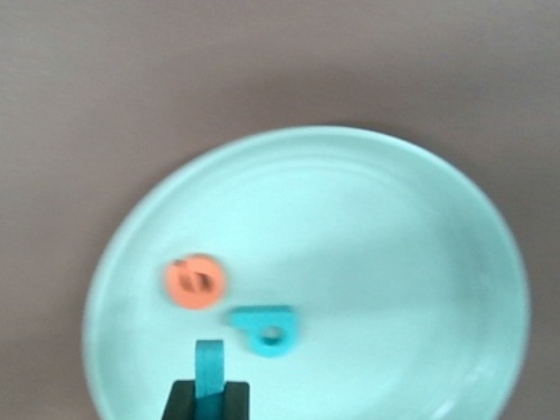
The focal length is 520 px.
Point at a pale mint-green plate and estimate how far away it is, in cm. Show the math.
Location: (350, 227)
Endpoints: (103, 259), (527, 334)
Size in the image = sqrt((527 - 103)^2 + (334 - 259)^2) = 431 px
True size: about 19.2 cm
Depth = focal length * true size / size in the image = 520 * 19.2 / 431 = 23.2 cm
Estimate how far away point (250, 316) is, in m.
0.244
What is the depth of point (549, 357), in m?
0.273
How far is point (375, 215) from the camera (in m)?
0.237
